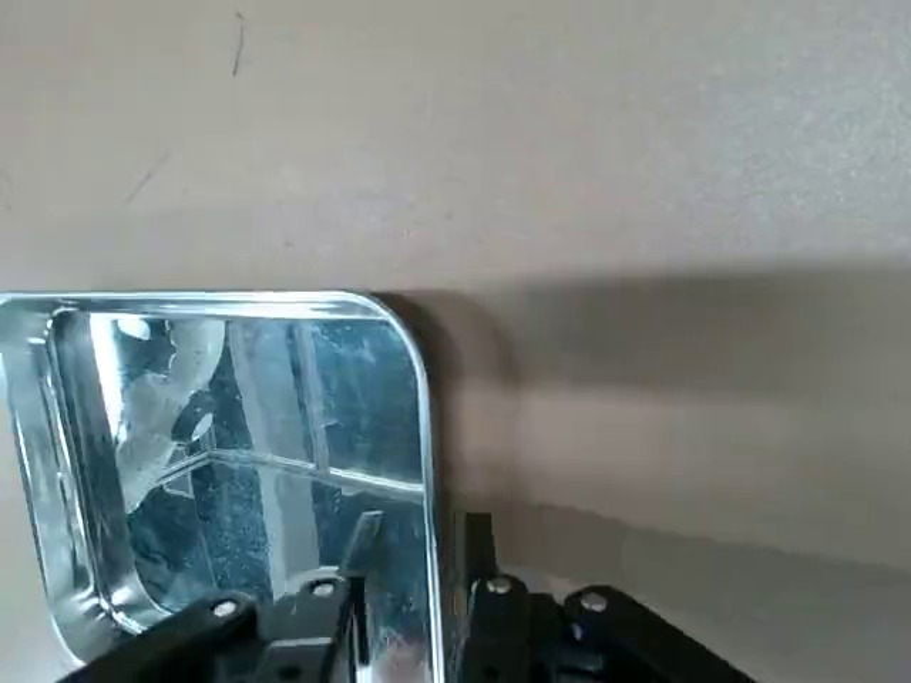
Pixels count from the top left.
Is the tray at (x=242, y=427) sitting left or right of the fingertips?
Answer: Left.
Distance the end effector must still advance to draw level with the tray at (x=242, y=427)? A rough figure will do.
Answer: 7cm.
